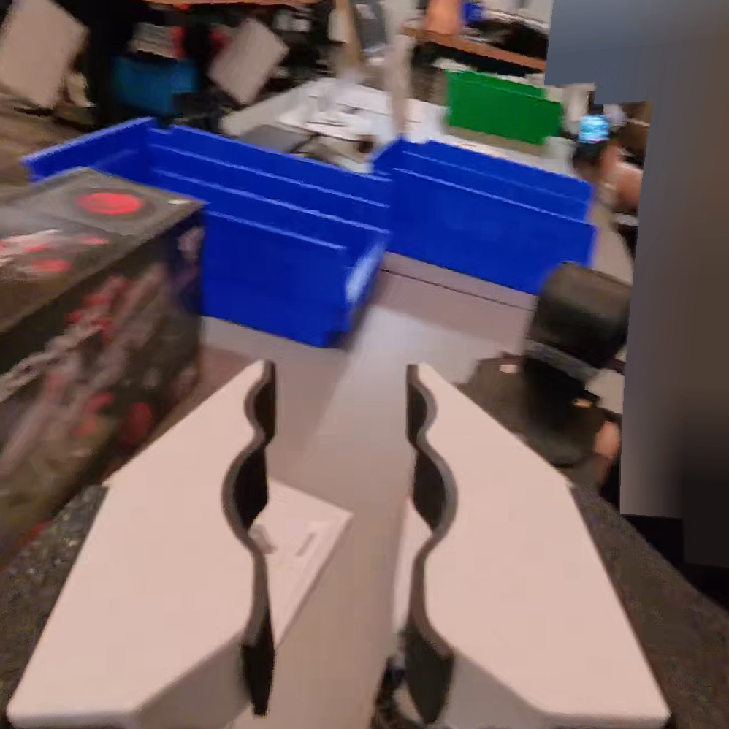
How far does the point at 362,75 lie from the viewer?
1.14 metres

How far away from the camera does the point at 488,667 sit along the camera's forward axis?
0.211 feet

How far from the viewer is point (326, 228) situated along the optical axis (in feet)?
2.23

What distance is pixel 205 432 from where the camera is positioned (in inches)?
4.18

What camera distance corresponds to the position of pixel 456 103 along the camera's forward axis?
1.50 metres

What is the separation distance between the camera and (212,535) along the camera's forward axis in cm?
8.3

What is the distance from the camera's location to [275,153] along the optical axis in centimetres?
66.4

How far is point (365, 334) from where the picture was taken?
58.2 centimetres

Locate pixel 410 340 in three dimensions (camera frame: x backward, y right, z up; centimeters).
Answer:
(-59.2, 4.5, 2.0)

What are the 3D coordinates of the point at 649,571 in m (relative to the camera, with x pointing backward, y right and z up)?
(-0.079, 0.039, -0.029)

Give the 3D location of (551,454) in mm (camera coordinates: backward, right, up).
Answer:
(-299, 95, -48)

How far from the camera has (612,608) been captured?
2.88 inches
